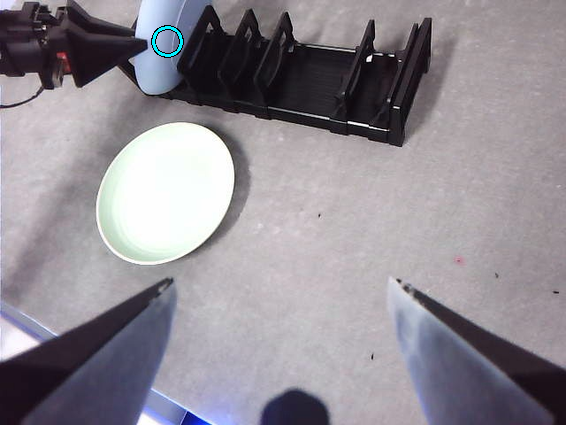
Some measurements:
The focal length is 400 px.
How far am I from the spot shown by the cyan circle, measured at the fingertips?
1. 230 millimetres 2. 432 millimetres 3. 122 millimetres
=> 2
